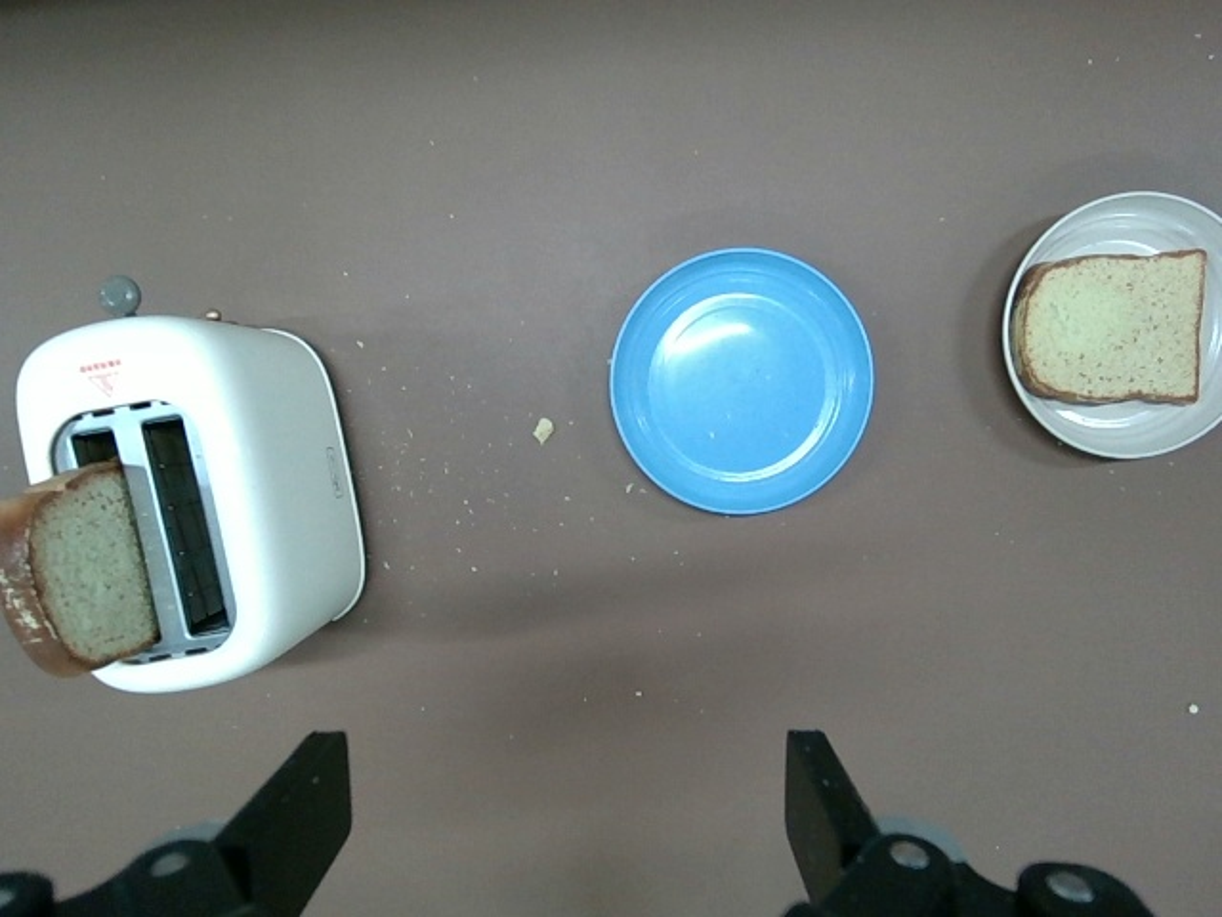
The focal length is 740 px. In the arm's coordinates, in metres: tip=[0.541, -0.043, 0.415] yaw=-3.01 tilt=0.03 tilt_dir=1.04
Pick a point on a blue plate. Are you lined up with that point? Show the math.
Blue plate: pixel (739, 362)
Where the gripper would land: (614, 486)
Error right in the picture: about 0.099 m
Error up in the picture: about 0.095 m
Picture right, in the arm's axes = (cos(yaw), sin(yaw)) = (cos(-3.01), sin(-3.01)) = (-0.991, -0.131)
Picture up, in the arm's axes = (-sin(yaw), cos(yaw)) = (0.131, -0.991)
Move = error right * picture right + error up * picture up = 0.099 * (-0.991, -0.131) + 0.095 * (0.131, -0.991) = (-0.086, -0.107) m
New position = tip + move = (0.541, -0.043) + (-0.086, -0.107) = (0.455, -0.150) m
Length of the move = sqrt((-0.086)^2 + (-0.107)^2) = 0.137 m
Lined up (within 0.02 m)? 0.137 >= 0.02, so no
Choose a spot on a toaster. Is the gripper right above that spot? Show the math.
Toaster: pixel (218, 415)
Where the gripper would land: (614, 486)
Error right in the picture: about -0.222 m
Error up in the picture: about 0.068 m
Picture right, in the arm's axes = (cos(yaw), sin(yaw)) = (cos(-3.01), sin(-3.01)) = (-0.991, -0.131)
Picture up, in the arm's axes = (-sin(yaw), cos(yaw)) = (0.131, -0.991)
Move = error right * picture right + error up * picture up = -0.222 * (-0.991, -0.131) + 0.068 * (0.131, -0.991) = (0.229, -0.038) m
New position = tip + move = (0.541, -0.043) + (0.229, -0.038) = (0.770, -0.081) m
Length of the move = sqrt(0.229^2 + (-0.038)^2) = 0.232 m
Lined up (within 0.02 m)? 0.232 >= 0.02, so no
